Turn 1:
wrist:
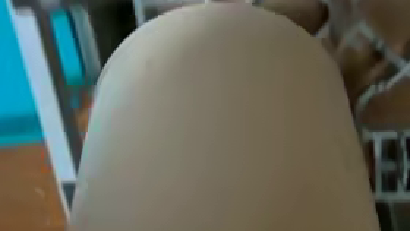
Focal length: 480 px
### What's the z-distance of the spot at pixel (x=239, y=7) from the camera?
10.8 centimetres.

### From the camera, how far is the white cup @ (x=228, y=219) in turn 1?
7.3 centimetres.

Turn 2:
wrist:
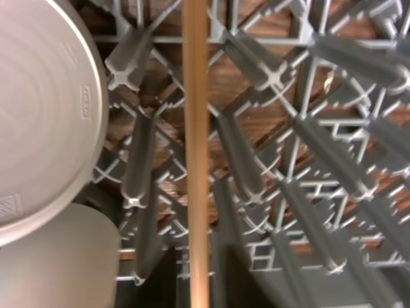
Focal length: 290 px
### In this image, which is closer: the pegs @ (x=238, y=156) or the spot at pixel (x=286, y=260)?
The pegs @ (x=238, y=156).

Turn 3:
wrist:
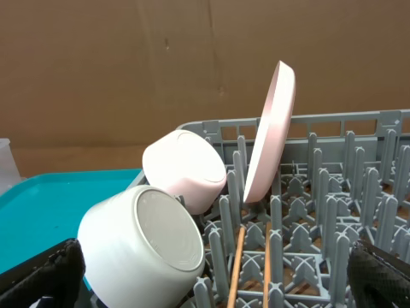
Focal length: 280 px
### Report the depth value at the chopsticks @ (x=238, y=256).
30.8 centimetres.

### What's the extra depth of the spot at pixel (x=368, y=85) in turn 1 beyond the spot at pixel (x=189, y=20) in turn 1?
13.6 centimetres.

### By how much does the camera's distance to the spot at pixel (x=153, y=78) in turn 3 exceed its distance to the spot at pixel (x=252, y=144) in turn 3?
14.9 centimetres.

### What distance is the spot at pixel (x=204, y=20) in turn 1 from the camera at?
10.3 centimetres.

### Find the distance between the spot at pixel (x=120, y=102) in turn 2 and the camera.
18.0 centimetres.

